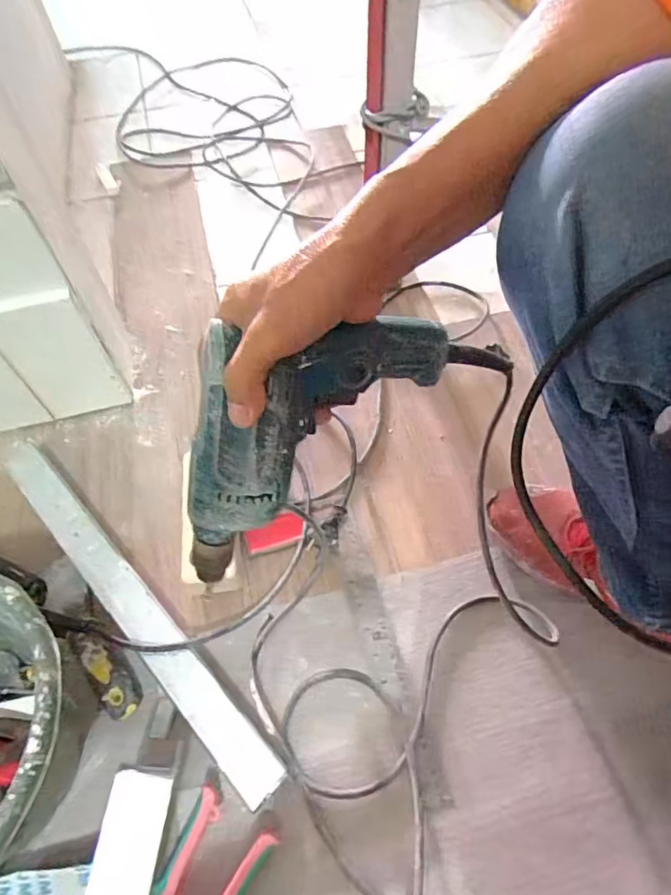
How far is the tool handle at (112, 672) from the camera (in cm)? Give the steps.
Edges: (81, 634), (124, 719)
Physical size ≈ 9.0 cm
Size in pixels = √((124 - 81)² + (719 - 634)²) = 95 px
Focal length ≈ 520 px
Depth = focal length · physical size / size in pixels = 520 · 9.0 / 95 = 49.3 cm
